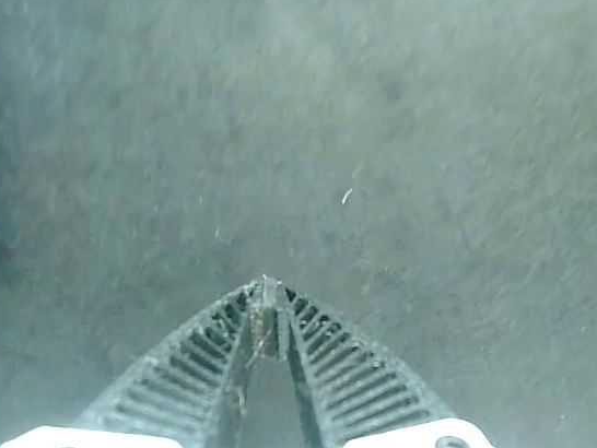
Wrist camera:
- The spot at pixel (177,372) closer than 6 cm to the lens? Reply YES or NO.
- NO.
- What is the depth value of the spot at pixel (137,148)? Answer in a sentence.
- The spot at pixel (137,148) has a depth from the camera of 14.0 cm.
- Tell me the distance from the viewpoint to the spot at pixel (553,389). Answer in a sentence.
- The spot at pixel (553,389) appears at a camera distance of 14.0 cm.
- Okay, the spot at pixel (244,308) versus the spot at pixel (542,322): which one's closer to the camera? Answer in a sentence.
- Between the spot at pixel (244,308) and the spot at pixel (542,322), the lens is nearest to the spot at pixel (244,308).
- Kindly provide the distance between the spot at pixel (177,372) and the spot at pixel (271,140). Answer in a sentence.
- A straight line from the spot at pixel (177,372) to the spot at pixel (271,140) would be 7.4 cm long.
- What's farther from the viewpoint: the spot at pixel (271,140) or the spot at pixel (104,411)? Answer in a sentence.
- When the spot at pixel (271,140) and the spot at pixel (104,411) are compared by camera distance, the farther is the spot at pixel (271,140).
- Judging from the image, how far is the spot at pixel (542,322) from the spot at pixel (137,148)? Answer in a sentence.
- The real-world distance between the spot at pixel (542,322) and the spot at pixel (137,148) is approximately 12.7 cm.
